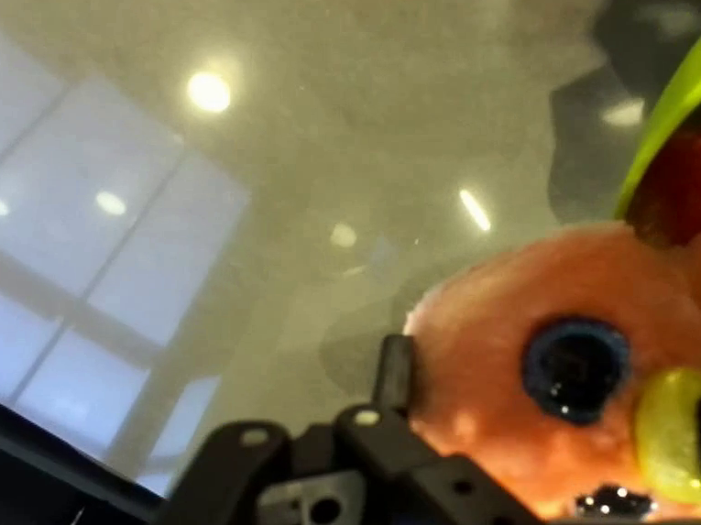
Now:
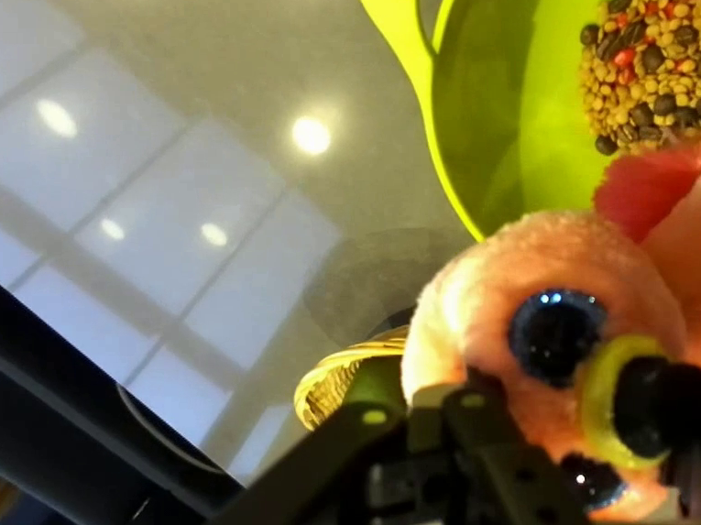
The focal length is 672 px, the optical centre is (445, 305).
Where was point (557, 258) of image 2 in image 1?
moved
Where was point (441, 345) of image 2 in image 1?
moved
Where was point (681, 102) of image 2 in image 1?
out of view
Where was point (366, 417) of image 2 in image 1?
on the gripper
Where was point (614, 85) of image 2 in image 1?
out of view
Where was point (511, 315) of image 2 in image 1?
moved
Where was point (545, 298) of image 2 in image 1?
moved
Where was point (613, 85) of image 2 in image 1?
out of view
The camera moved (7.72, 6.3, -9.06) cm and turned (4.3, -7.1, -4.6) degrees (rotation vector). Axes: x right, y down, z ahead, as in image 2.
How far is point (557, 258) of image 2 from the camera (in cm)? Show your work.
In image 1: it moved, so can't triangulate
Depth ≈ 14.8 cm
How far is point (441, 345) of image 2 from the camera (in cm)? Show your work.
In image 1: it moved, so can't triangulate
Depth ≈ 15.6 cm
